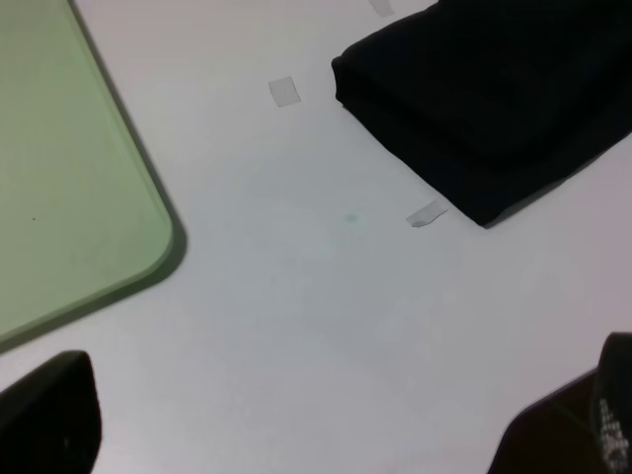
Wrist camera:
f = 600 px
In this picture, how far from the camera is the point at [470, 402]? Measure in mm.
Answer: About 352 millimeters.
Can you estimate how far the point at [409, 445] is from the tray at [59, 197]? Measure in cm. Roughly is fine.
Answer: About 28 centimeters.
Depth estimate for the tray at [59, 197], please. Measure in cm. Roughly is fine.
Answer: About 42 centimeters.
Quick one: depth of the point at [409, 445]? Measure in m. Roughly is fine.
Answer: About 0.34 meters.
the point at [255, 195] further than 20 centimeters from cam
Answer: Yes.
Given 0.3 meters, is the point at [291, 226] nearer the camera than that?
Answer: No.
